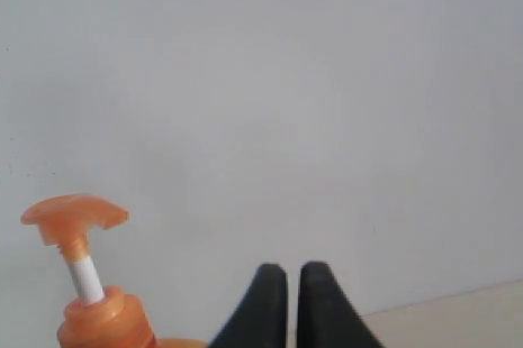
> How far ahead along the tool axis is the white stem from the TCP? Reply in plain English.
In the pointing direction, the distance still to close between the jaws and the white stem is 93 millimeters.
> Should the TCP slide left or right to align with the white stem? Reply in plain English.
To center on the white stem, the arm must translate left.
